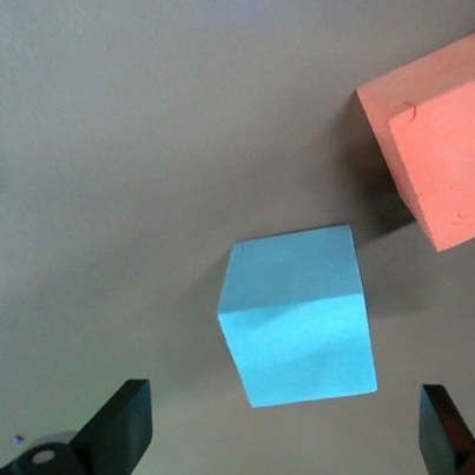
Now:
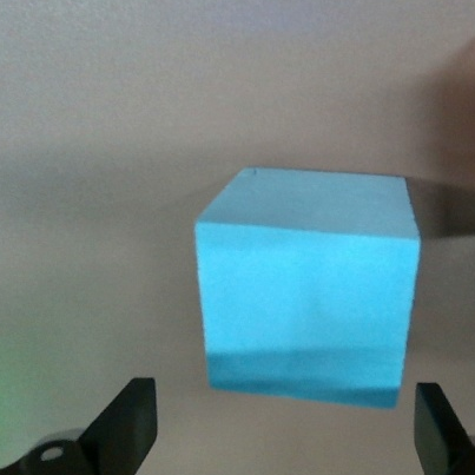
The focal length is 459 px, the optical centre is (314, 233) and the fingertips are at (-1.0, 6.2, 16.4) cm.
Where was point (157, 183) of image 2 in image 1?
[175, 277]
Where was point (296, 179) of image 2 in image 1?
[270, 244]
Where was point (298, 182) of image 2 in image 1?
[274, 251]
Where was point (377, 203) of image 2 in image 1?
[332, 260]
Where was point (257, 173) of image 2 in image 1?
[244, 249]
